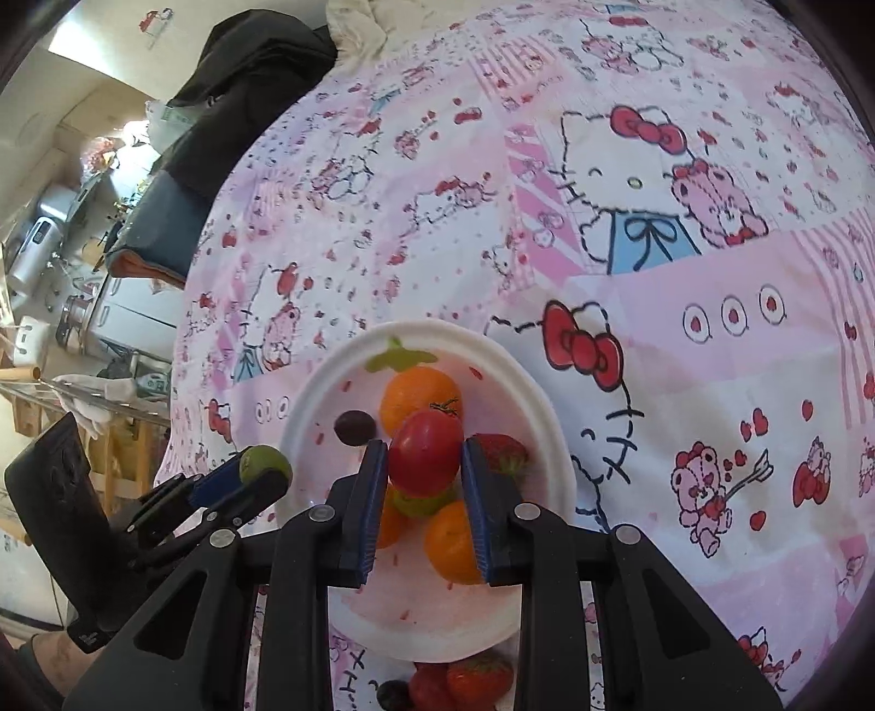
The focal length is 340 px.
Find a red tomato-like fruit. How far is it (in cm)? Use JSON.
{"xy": [426, 445], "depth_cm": 11.3}
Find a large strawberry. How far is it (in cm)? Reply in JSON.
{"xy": [506, 455], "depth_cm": 14.3}
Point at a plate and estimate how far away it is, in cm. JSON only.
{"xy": [408, 613], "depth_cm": 16.0}
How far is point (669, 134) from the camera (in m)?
0.128
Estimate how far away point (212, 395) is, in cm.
30.3
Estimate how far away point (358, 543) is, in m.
0.071
